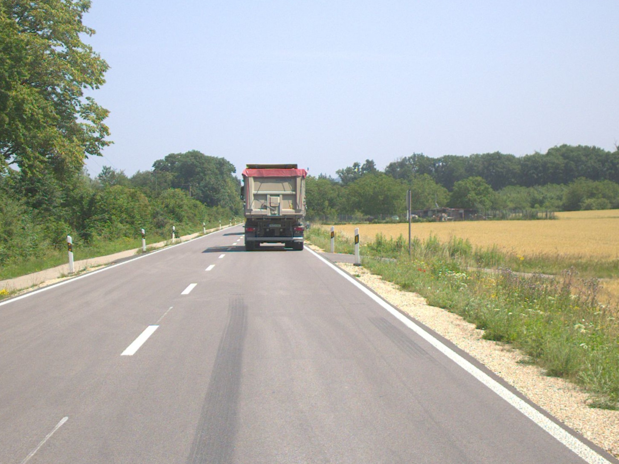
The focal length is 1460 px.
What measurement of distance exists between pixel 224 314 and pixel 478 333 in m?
4.15

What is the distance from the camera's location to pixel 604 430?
35.3 ft

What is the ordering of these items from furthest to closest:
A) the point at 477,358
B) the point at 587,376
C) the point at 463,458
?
the point at 477,358 → the point at 587,376 → the point at 463,458

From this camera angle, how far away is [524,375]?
47.9 feet

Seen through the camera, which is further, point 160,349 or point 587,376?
point 160,349

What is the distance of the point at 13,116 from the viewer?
55.0 metres

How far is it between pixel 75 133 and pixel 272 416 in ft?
187

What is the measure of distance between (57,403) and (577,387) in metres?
4.93

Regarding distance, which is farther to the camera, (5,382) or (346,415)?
(5,382)

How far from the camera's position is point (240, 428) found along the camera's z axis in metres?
10.4

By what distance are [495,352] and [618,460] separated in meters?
7.39

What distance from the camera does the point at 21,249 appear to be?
51.3 m

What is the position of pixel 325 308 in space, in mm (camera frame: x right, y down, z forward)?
(255, 1218, 23458)

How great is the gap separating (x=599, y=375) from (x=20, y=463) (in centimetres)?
647

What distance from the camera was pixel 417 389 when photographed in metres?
12.9

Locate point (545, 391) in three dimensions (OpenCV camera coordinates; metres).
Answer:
(2.13, 1.43, 13.24)

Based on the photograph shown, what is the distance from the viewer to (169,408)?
1143cm

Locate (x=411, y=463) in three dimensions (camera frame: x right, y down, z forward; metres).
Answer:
(0.63, 1.42, 9.03)

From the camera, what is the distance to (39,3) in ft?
238

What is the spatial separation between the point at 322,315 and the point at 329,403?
10004mm

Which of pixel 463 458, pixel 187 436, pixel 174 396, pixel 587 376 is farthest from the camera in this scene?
pixel 587 376

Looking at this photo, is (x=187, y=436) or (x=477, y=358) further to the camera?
(x=477, y=358)

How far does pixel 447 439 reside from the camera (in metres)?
10.0
